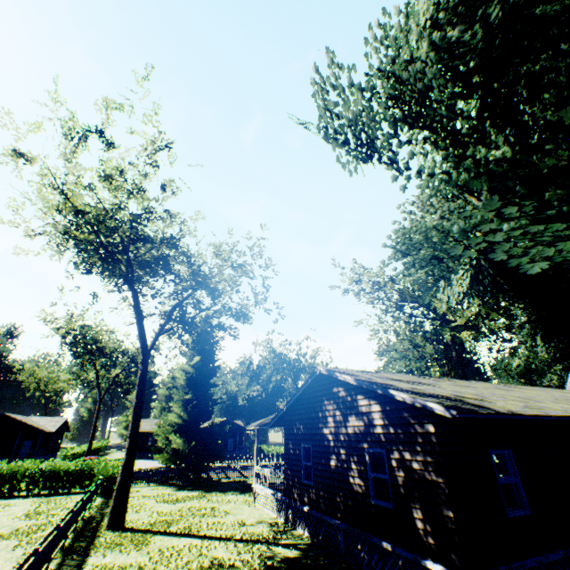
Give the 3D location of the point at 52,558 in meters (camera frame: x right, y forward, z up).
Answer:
(-7.80, 9.58, -9.20)

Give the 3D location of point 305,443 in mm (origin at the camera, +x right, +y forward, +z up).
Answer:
(1021, 13898, -7753)

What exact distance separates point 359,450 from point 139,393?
40.9ft

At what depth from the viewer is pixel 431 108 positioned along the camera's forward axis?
7.77m

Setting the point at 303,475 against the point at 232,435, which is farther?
the point at 232,435

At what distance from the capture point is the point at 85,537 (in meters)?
12.3

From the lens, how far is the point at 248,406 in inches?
2908

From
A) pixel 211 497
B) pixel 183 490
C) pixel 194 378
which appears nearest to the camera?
pixel 211 497

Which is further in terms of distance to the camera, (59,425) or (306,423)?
(59,425)

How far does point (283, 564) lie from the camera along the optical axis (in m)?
9.86

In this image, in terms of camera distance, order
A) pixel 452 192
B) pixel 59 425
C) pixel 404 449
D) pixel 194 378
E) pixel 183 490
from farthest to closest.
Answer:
pixel 59 425 → pixel 194 378 → pixel 183 490 → pixel 452 192 → pixel 404 449

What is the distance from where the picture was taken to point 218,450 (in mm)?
26297

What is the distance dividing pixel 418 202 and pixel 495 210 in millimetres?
4488

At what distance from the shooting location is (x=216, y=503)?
18.4 m

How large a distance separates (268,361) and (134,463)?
4052cm

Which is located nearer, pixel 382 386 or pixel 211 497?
pixel 382 386

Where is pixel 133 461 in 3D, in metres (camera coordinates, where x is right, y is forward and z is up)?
(-7.87, 14.77, -9.16)

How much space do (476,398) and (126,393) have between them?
46501mm

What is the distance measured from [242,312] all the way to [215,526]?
39.8ft

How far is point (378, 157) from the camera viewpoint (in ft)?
35.7

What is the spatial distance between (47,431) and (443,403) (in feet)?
178

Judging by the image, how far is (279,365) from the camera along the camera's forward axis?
55.0 metres

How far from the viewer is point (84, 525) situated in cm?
1405
